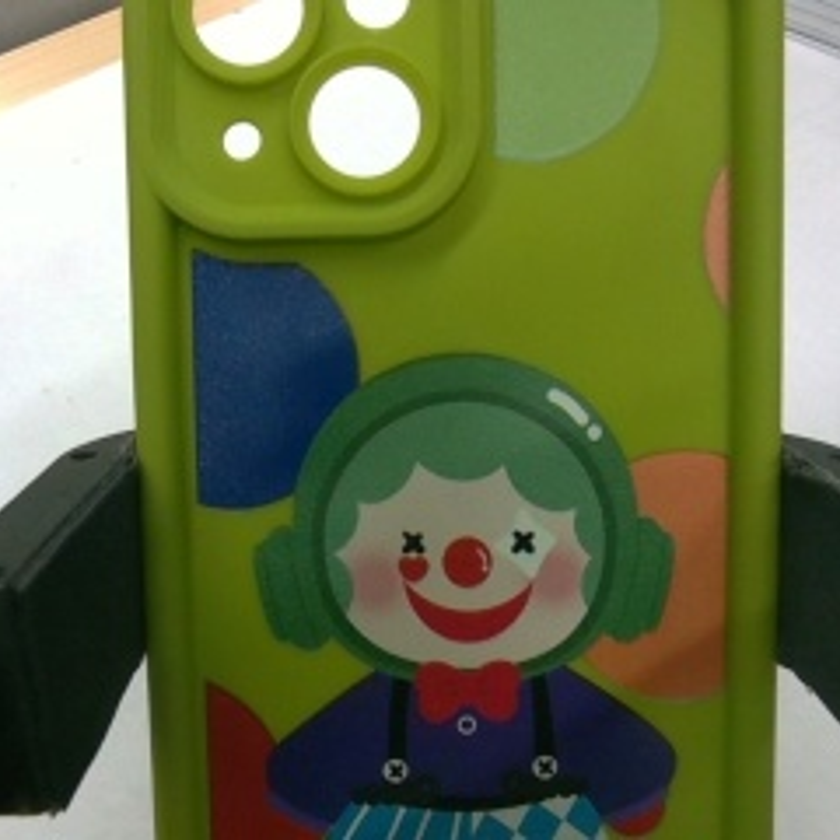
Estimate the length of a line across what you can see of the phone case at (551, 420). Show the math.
True size ≈ 6.8 cm
Edges: (138, 420), (775, 420)
Size in the image = 775 − 138 = 637 px
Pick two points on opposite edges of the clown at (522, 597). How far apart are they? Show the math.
True size ≈ 4.3 cm
Edges: (268, 602), (663, 595)
Size in the image = √((663 − 268)² + (602 − 595)²) = 395 px
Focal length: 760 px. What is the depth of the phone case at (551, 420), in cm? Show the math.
Depth = focal length × true size ÷ size in the image = 760 × 6.8 ÷ 637 = 8.1 cm
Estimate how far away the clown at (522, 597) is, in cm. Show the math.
Depth = focal length × true size ÷ size in the image = 760 × 4.3 ÷ 395 = 8.3 cm
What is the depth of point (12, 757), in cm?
6.3
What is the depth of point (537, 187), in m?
0.078
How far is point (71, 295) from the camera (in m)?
0.251
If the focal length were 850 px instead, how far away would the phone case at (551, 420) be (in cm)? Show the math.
Depth = focal length × true size ÷ size in the image = 850 × 6.8 ÷ 637 = 9.1 cm
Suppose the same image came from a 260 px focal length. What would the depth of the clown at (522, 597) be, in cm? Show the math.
Depth = focal length × true size ÷ size in the image = 260 × 4.3 ÷ 395 = 2.8 cm
